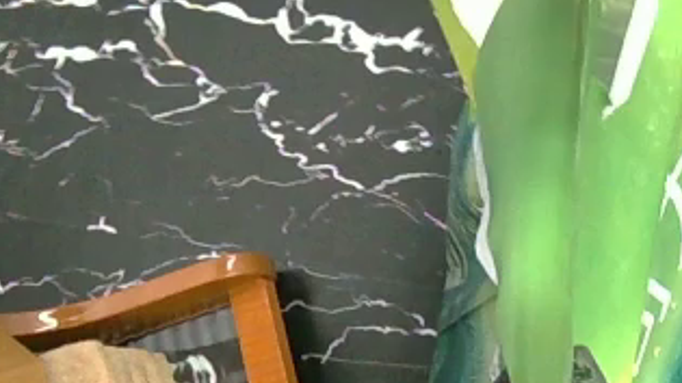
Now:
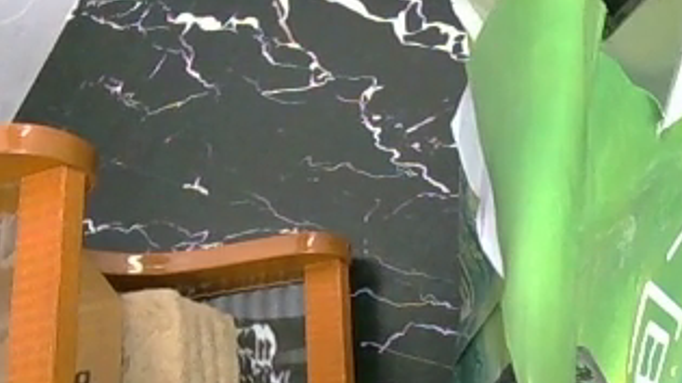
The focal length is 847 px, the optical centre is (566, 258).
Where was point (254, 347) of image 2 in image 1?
[192, 380]
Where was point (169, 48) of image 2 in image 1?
[45, 87]
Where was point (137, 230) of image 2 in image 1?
[49, 282]
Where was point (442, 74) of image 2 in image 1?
[336, 68]
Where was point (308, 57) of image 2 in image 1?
[193, 72]
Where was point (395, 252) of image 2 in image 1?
[319, 258]
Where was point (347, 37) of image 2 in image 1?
[230, 46]
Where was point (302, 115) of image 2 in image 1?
[198, 134]
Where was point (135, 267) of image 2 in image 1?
[48, 323]
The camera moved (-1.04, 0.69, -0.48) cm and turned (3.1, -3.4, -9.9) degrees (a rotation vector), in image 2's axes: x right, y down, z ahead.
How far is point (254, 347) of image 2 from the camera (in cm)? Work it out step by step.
Match in image 1: (192, 380)
Lens distortion: small
Corrected for the turn = (192, 380) rotated by (-3.1, 3.4, 9.9) degrees = (229, 362)
Disparity in x = 229 - 254 = -25 px
Pixels from centre = 229 - 566 = -337 px
Depth = (focal length × move right - pixels from centre × move ahead) / disparity = (847 × (-1.04) - (-337) × (-0.48)) / (-25) = (-880.88 - 161.76) / (-25) = -1042.64 / (-25) = 41.7 cm
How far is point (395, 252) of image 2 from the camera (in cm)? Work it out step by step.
Match in image 1: (319, 258)
Lens distortion: small
Corrected for the turn = (319, 258) rotated by (-3.1, 3.4, 9.9) degrees = (372, 266)
Disparity in x = 372 - 395 = -23 px
Pixels from centre = 372 - 566 = -194 px
Depth = (focal length × move right - pixels from centre × move ahead) / disparity = (847 × (-1.04) - (-194) × (-0.48)) / (-23) = (-880.88 - 93.12) / (-23) = -974 / (-23) = 42.3 cm
